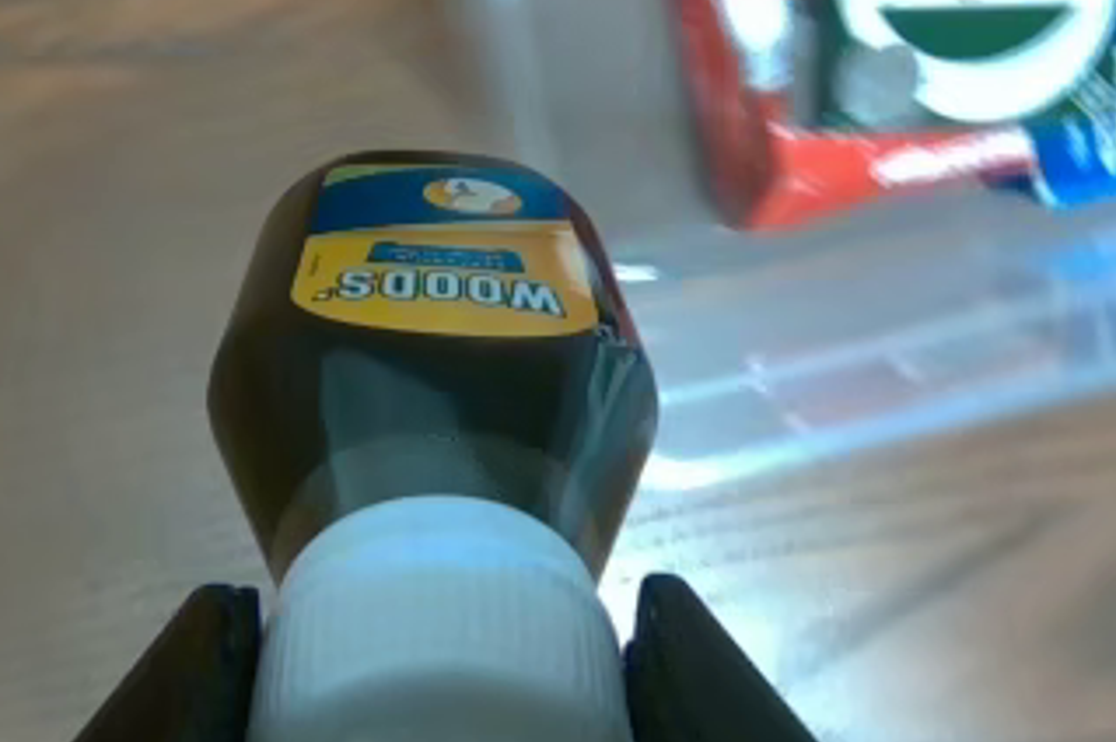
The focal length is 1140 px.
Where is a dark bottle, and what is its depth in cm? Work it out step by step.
Location: (428, 390)
Endpoints: (246, 509), (624, 509)
Apparent span = 624 - 246 = 378 px
Physical span: about 3.7 cm
Depth = focal length * physical span / apparent span = 1140 * 3.7 / 378 = 11.2 cm
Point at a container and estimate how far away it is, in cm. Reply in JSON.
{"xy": [967, 306], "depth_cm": 30.2}
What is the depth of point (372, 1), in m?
0.285
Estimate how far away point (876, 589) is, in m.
0.314
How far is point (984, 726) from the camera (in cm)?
32.1
